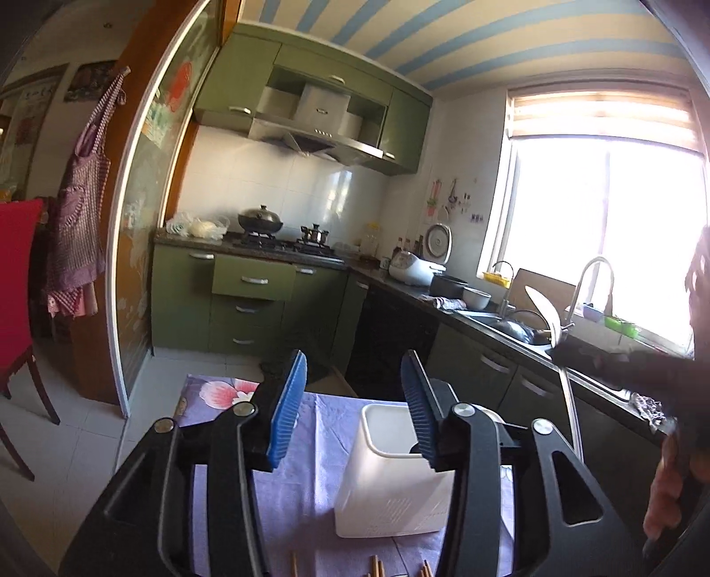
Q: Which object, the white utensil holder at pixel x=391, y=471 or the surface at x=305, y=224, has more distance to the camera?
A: The surface at x=305, y=224.
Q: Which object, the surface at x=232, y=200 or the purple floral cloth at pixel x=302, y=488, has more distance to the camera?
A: The surface at x=232, y=200.
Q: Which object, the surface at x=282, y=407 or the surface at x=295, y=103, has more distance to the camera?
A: The surface at x=295, y=103.
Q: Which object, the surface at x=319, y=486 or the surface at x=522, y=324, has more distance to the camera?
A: The surface at x=522, y=324.
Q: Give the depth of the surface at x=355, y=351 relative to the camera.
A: 165.2 cm.
